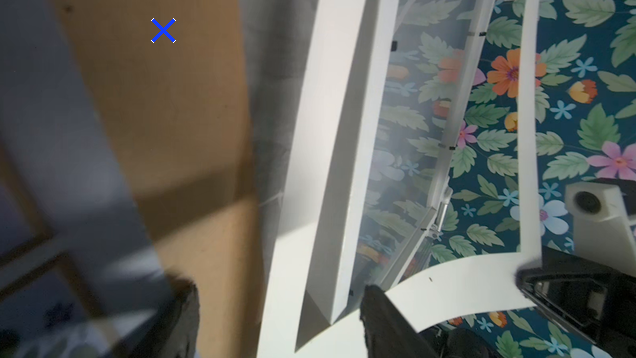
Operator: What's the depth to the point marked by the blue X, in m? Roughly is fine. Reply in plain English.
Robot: Looks like 0.07 m.
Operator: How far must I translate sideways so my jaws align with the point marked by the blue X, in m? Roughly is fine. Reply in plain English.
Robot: That's 0.03 m to the left.
